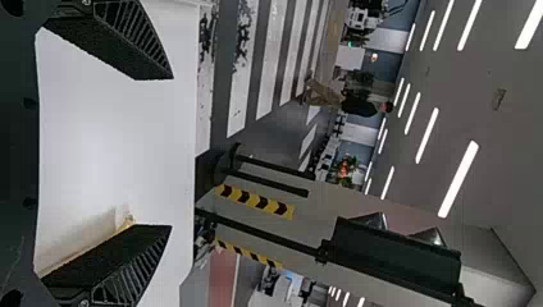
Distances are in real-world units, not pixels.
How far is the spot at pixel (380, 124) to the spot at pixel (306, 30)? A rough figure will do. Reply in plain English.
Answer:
Approximately 1157 centimetres.
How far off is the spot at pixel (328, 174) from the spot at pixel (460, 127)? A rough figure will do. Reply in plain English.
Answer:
My estimate is 683 centimetres.
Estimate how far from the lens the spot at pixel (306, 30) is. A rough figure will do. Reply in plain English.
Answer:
453 centimetres, roughly.
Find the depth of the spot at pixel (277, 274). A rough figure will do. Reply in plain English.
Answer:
I'd estimate 735 centimetres.
